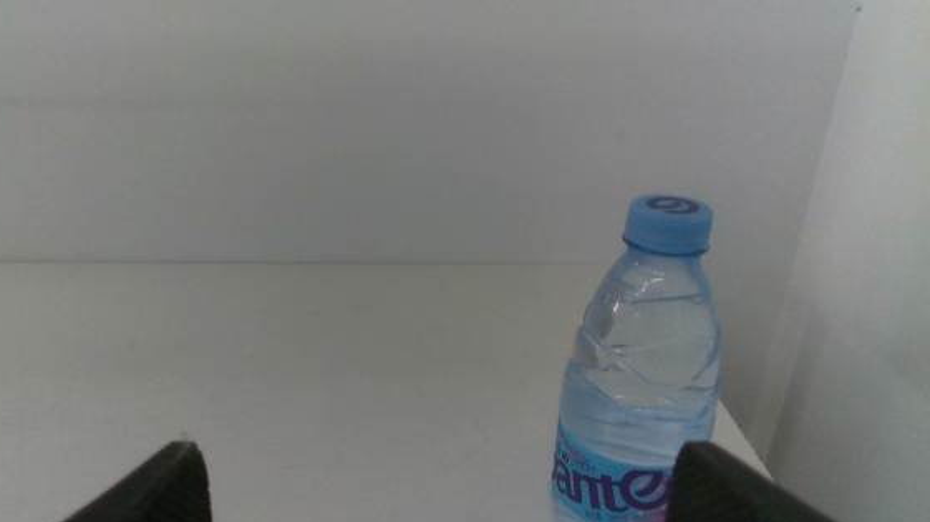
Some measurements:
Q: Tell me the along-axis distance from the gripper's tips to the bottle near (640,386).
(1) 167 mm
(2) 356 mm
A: 1
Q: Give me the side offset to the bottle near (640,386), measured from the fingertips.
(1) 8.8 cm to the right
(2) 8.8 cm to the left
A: 1
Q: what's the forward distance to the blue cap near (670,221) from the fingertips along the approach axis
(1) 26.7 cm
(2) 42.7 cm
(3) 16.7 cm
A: 3
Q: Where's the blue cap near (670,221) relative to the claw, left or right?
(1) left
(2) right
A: 2
